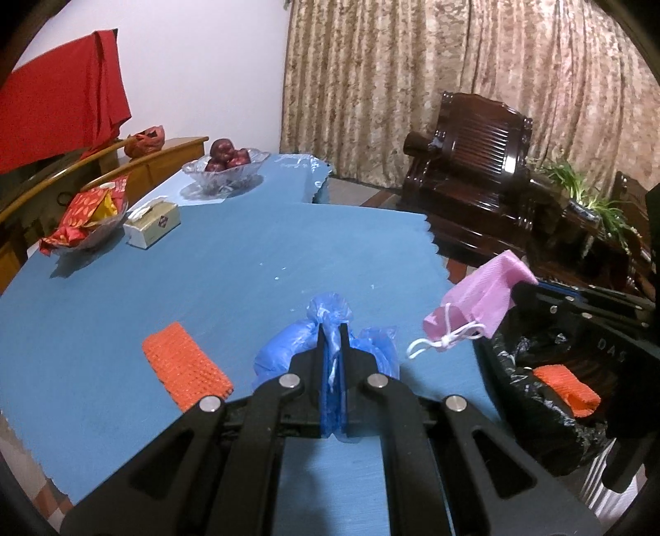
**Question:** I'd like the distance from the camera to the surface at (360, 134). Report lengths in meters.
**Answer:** 2.018

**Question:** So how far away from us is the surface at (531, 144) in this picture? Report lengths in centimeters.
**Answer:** 127.7

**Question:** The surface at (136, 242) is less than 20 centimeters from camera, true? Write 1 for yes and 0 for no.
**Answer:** 0

